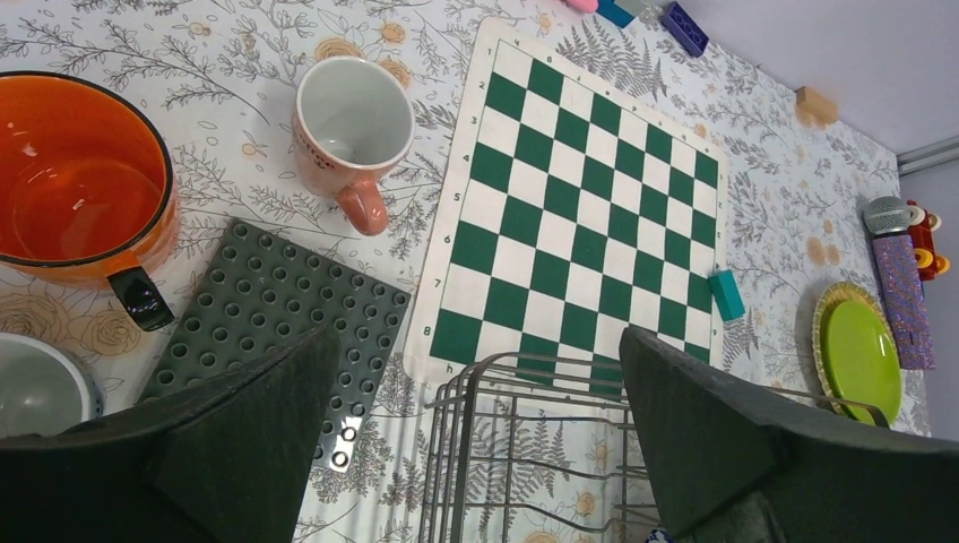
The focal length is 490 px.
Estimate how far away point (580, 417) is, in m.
0.406
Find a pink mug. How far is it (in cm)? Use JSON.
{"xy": [353, 119], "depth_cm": 32.9}
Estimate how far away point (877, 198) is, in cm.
68.6
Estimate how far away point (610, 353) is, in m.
0.434
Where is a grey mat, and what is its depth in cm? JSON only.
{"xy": [284, 300], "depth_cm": 31.2}
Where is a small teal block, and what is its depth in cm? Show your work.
Pixel: (727, 295)
Edge pixels: (719, 271), (735, 320)
Apparent size = sqrt((735 - 719)^2 + (320 - 271)^2) = 52 px
Actual size: about 5.5 cm
Distance from the camera = focal length * actual size / apparent size = 490 * 5.5 / 52 = 51.8 cm
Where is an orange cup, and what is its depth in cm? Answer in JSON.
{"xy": [74, 181], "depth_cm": 27.6}
